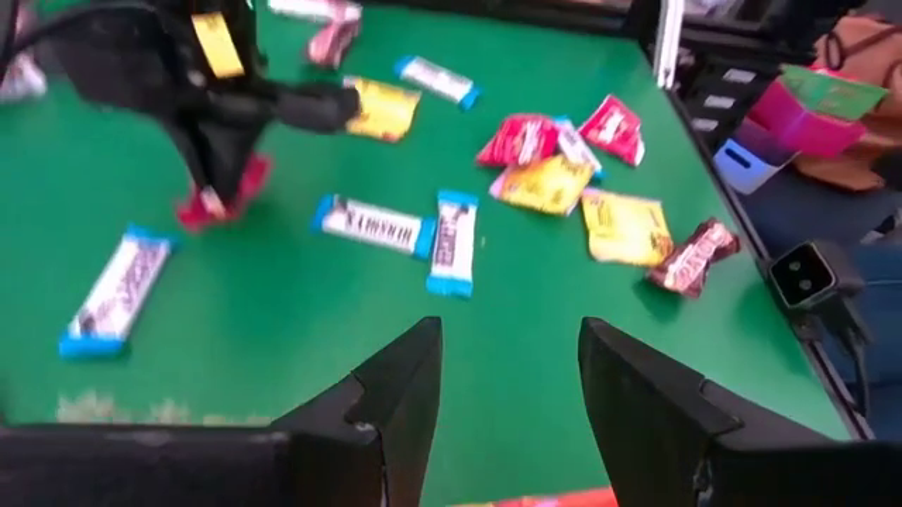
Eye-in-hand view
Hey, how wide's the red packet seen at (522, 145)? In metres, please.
0.061 metres
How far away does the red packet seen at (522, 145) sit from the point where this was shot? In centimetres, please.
The camera is 41.5 centimetres from the red packet seen at (522, 145).
